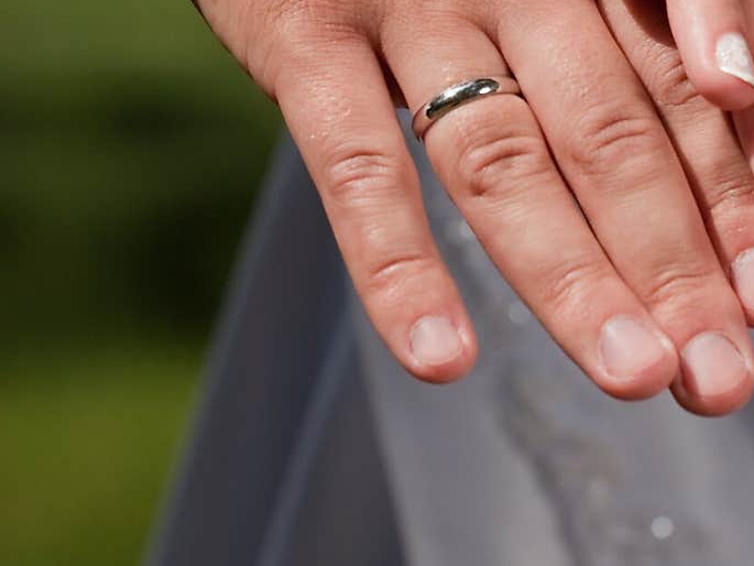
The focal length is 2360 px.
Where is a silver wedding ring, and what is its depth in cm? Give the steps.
Position in the image: (459, 98)
Endpoints: (411, 120), (512, 78)
Apparent size = √((512 - 411)² + (120 - 78)²) = 109 px
Real size ≈ 2.4 cm
Distance = focal length · real size / apparent size = 2360 · 2.4 / 109 = 52.0 cm
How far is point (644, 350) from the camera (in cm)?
48.7
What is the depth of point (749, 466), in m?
0.606
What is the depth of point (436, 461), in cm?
62.4
